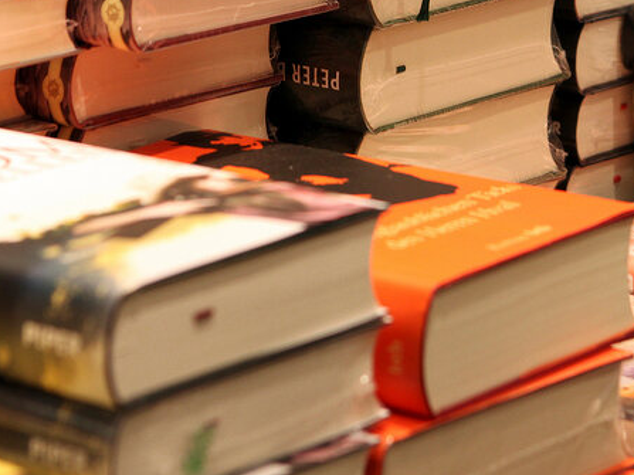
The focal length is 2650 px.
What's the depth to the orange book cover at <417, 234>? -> 89.6 centimeters
